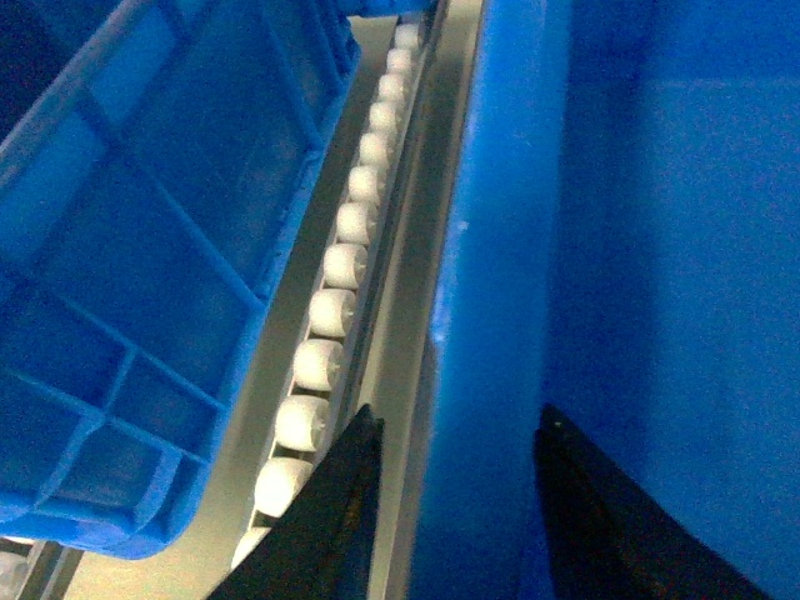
the white roller at (284,475) lateral offset relative to the gripper (inches; use signs: + is right): -3.0
TCP advance needed to reach the white roller at (284,475) (inches): 4.4
